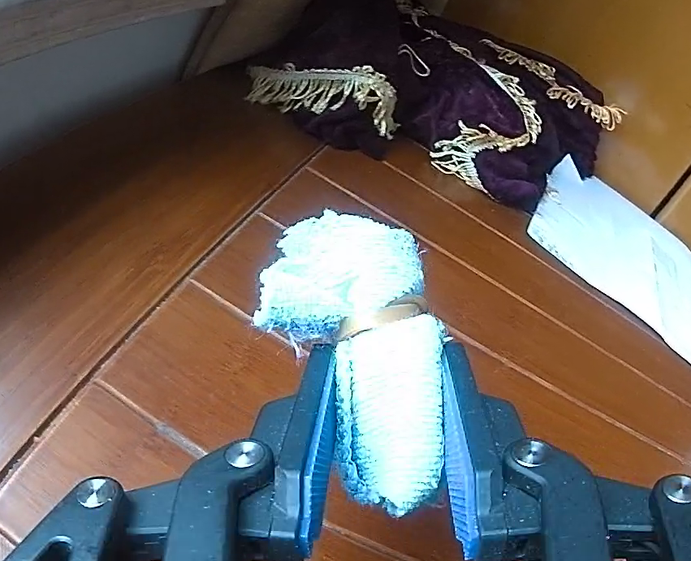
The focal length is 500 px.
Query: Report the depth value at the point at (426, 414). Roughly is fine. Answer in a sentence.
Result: The z-distance from the camera to the point at (426, 414) is 4 in.
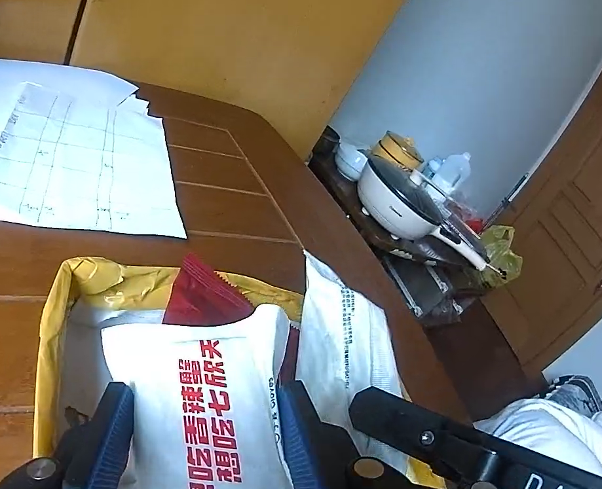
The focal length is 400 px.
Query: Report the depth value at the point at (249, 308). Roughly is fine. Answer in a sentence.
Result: The z-distance from the camera to the point at (249, 308) is 7 in.
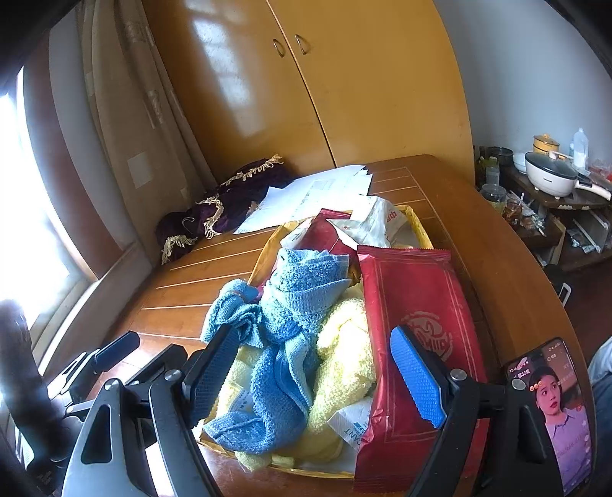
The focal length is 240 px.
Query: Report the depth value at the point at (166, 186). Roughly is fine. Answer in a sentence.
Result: The z-distance from the camera to the point at (166, 186) is 21 in.
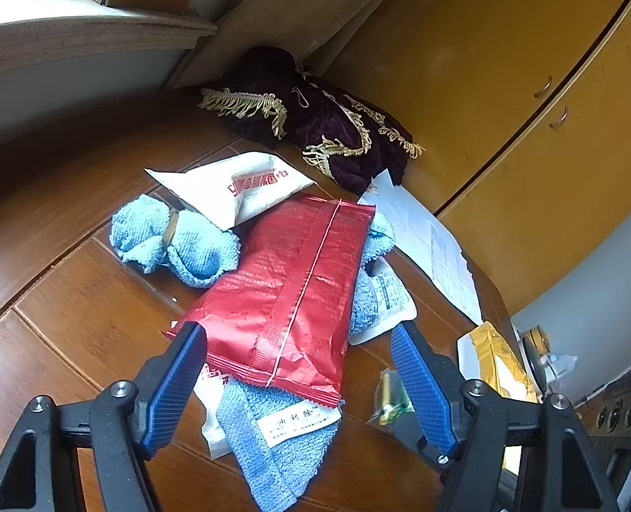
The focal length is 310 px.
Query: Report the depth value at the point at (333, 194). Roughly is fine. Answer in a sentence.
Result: The z-distance from the camera to the point at (333, 194) is 15 in.
